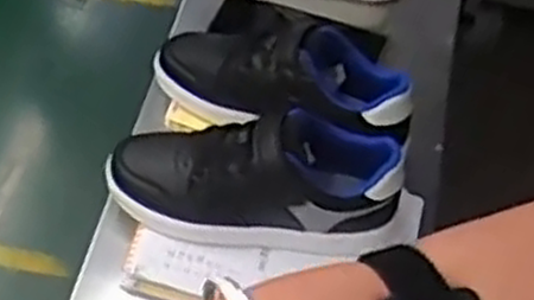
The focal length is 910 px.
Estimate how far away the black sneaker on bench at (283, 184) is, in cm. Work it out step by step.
Opposite edges: (105, 171), (423, 201)
True size ≈ 24.9 cm
Size in pixels = √((423 − 105)² + (201 − 171)²) = 319 px
Depth = focal length × true size ÷ size in pixels = 910 × 24.9 ÷ 319 = 71.0 cm
